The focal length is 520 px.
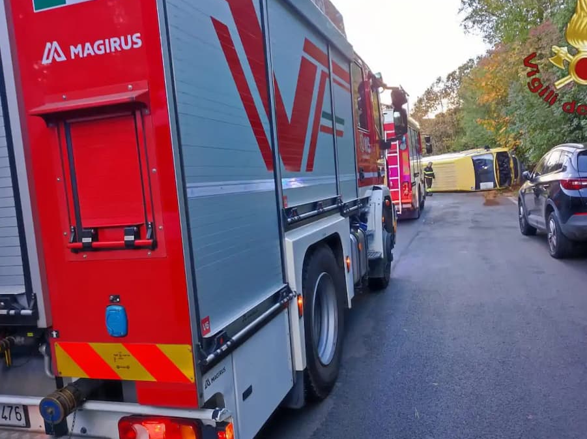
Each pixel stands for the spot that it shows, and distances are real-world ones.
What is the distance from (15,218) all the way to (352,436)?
251 centimetres

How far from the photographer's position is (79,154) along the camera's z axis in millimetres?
2298

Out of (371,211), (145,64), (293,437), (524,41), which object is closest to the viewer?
(145,64)

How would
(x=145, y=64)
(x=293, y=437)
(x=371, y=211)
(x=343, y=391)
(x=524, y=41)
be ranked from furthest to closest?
(x=524, y=41)
(x=371, y=211)
(x=343, y=391)
(x=293, y=437)
(x=145, y=64)

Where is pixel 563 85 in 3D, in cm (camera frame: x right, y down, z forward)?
(660, -327, 1287)

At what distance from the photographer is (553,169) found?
897cm

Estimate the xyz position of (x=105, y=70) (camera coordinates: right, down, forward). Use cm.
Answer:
(-80, -63, 223)

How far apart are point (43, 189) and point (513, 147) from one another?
26.8m

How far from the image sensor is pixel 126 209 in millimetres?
2260

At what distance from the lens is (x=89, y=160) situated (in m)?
2.29

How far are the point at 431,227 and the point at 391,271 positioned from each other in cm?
607

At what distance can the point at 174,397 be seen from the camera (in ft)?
7.65

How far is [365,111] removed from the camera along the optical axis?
7018 mm

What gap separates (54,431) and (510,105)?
21101 mm

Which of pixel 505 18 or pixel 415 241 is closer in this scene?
pixel 415 241

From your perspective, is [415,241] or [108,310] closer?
[108,310]

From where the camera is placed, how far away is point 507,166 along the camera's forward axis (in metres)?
25.6

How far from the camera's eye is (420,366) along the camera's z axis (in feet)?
15.4

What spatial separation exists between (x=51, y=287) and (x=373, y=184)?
5358 millimetres

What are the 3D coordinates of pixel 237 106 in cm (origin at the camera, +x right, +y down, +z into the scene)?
(-31, -62, 289)

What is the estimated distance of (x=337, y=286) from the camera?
15.4ft

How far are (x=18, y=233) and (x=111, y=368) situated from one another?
78 cm
